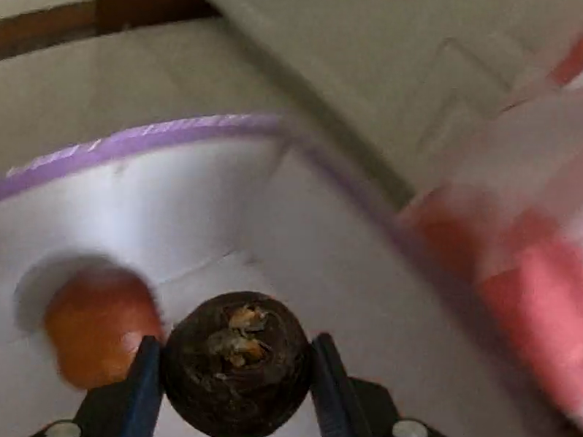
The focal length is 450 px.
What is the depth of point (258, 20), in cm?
116.0
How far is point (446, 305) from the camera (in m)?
0.188
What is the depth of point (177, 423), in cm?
23.4
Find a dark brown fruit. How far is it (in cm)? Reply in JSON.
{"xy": [239, 355], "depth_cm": 10.6}
